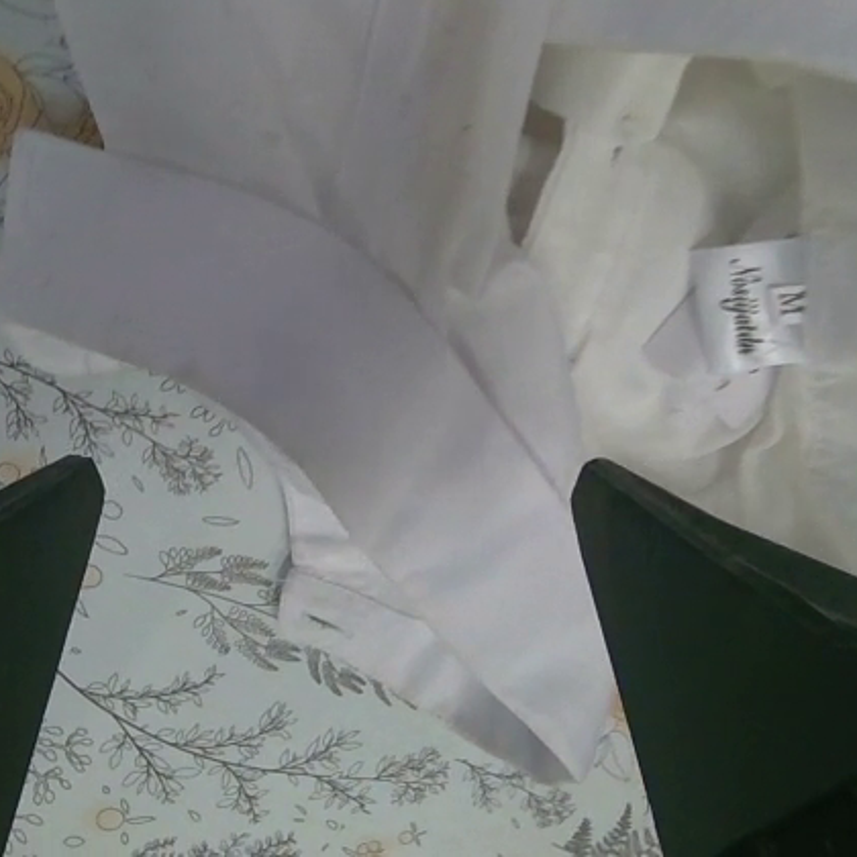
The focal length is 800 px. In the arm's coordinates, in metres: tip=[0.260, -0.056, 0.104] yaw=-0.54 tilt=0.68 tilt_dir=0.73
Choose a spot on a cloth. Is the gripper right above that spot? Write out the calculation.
Cloth: at (311, 121)
Going straight down, the gripper lands at: (316, 450)
Gap right in the image ≈ 0.003 m
Gap up in the image ≈ 0.067 m
Image right, in the arm's axes = (cos(yaw), sin(yaw)) = (cos(-0.54), sin(-0.54)) = (0.858, -0.514)
Image up, in the arm's axes = (-sin(yaw), cos(yaw)) = (0.514, 0.858)
Move = gap right * image right + gap up * image up = 0.003 * (0.858, -0.514) + 0.067 * (0.514, 0.858) = (0.037, 0.056) m
New position = tip + move = (0.260, -0.056) + (0.037, 0.056) = (0.297, 0.000) m
Distance to move = sqrt(0.037^2 + 0.056^2) = 0.067 m
Lined up (within 0.02 m)? 0.067 >= 0.02, so no
